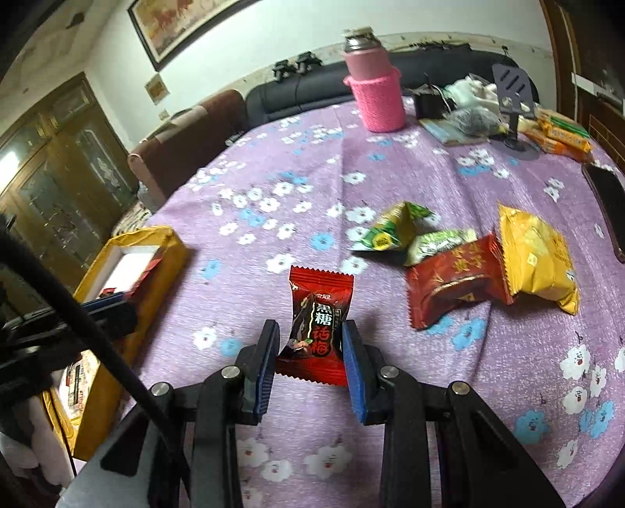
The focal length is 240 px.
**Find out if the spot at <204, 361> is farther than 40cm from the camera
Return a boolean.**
False

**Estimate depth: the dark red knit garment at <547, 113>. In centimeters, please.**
I can't see the dark red knit garment here.

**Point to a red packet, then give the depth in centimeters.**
<453, 281>, 11.8cm

